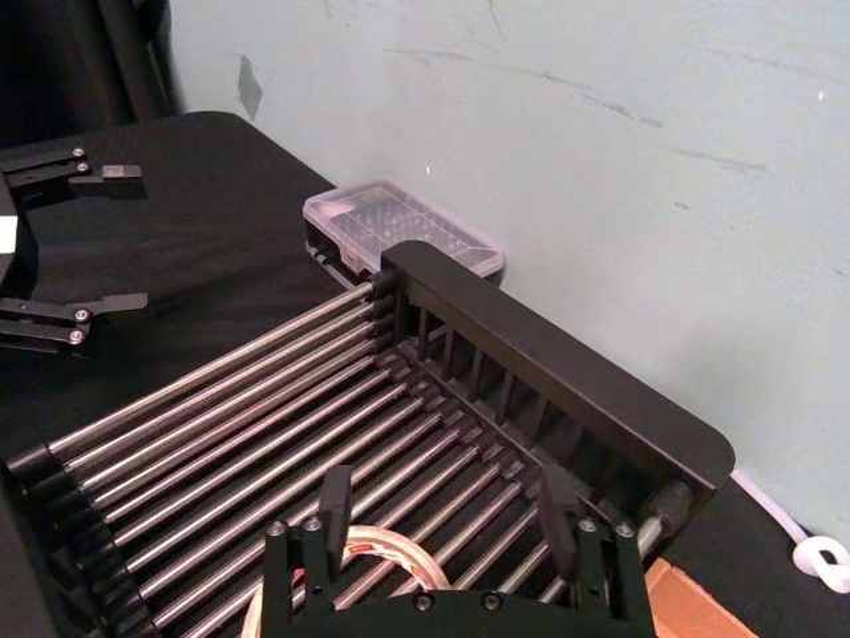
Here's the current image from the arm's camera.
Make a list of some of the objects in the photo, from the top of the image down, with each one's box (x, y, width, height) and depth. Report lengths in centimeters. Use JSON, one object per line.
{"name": "clear plastic organizer box", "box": [304, 179, 199, 99], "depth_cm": 41.8}
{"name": "black metal dish rack", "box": [0, 242, 734, 396], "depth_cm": 33.4}
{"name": "orange cardboard box", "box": [645, 560, 112, 78], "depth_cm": 24.0}

